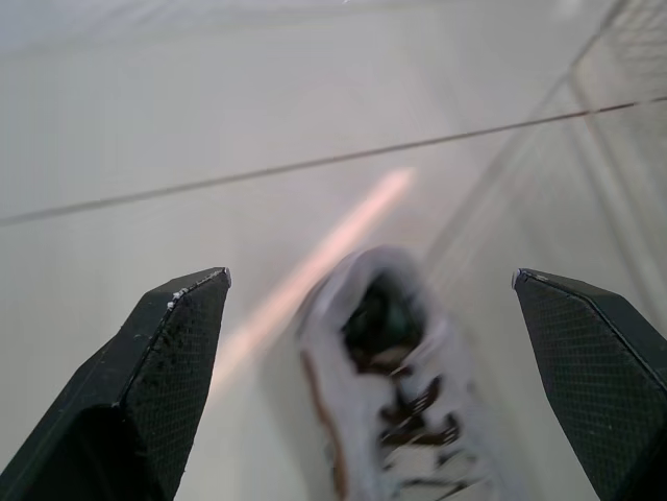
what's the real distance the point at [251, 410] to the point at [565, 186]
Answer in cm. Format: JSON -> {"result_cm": 22}
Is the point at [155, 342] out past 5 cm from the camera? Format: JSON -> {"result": true}
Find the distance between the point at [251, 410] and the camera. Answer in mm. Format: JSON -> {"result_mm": 190}
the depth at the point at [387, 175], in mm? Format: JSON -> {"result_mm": 242}
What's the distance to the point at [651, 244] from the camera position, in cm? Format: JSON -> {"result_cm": 24}
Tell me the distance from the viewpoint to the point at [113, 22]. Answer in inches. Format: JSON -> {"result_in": 10}
